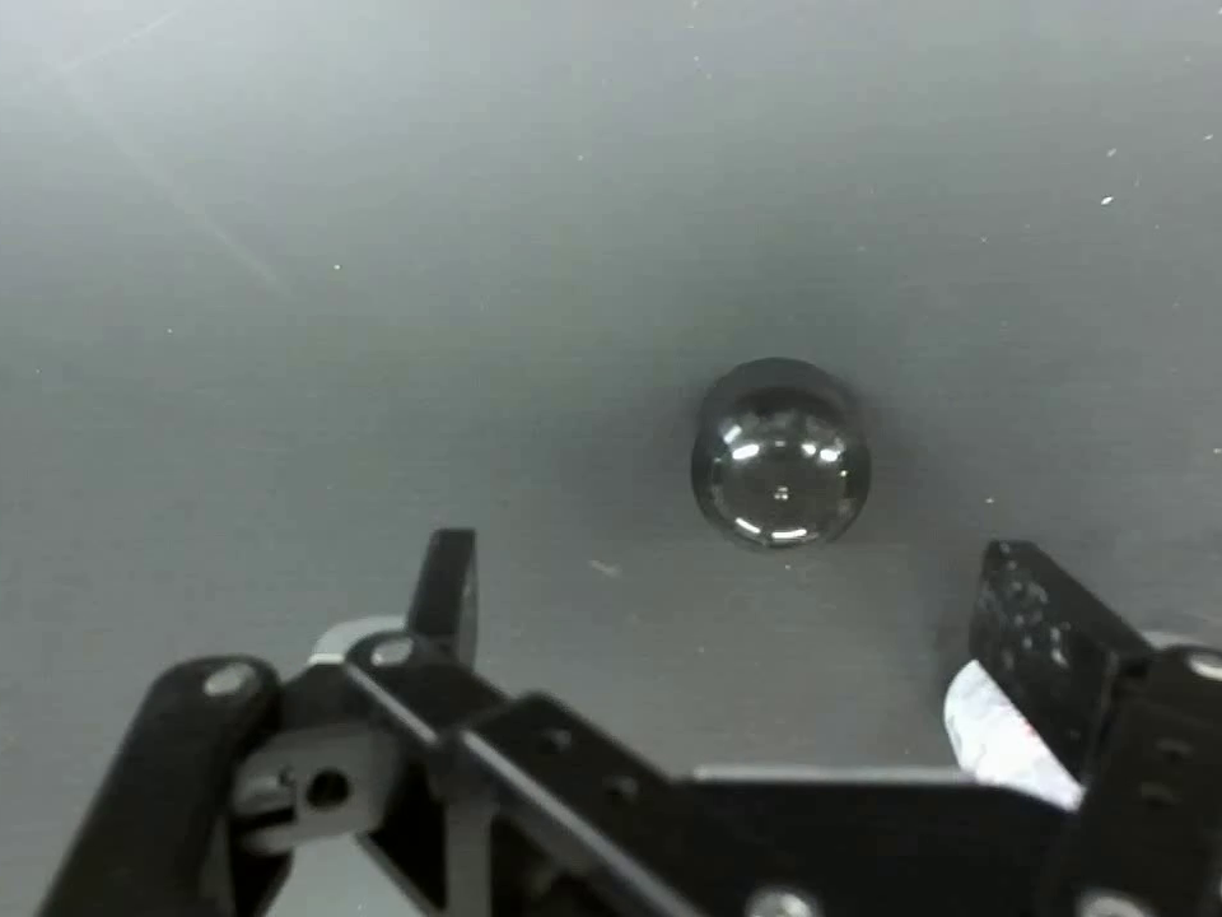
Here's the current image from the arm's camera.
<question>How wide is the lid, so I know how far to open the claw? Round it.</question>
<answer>Somewhere near 0.05m.</answer>
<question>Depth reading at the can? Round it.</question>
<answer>0.29m, roughly.</answer>
